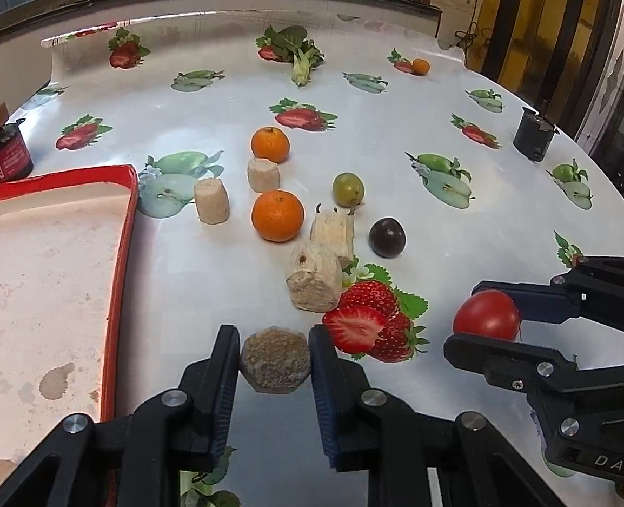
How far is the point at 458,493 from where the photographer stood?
0.179ft

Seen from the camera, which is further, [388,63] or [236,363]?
[388,63]

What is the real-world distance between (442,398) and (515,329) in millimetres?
68

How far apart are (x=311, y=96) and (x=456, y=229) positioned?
27.0 cm

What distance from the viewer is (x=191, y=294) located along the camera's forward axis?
0.654 ft

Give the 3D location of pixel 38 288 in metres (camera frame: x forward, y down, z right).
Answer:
(0.174, 0.026, -0.190)

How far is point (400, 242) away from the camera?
23.3 centimetres

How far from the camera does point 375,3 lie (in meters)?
1.07

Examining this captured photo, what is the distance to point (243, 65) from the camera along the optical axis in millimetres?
483

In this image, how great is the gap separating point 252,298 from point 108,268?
104 millimetres

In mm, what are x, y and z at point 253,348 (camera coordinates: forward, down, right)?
(110, 33, -20)

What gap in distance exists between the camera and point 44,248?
0.20 m

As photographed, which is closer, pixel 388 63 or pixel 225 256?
pixel 225 256

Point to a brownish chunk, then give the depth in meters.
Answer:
[276, 359], 0.108 meters

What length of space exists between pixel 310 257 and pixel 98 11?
1365mm

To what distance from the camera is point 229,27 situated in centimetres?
47.9

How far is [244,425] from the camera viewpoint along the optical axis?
0.15 m

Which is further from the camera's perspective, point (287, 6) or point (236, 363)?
point (287, 6)

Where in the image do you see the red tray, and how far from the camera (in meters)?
[122, 273], 0.178 meters
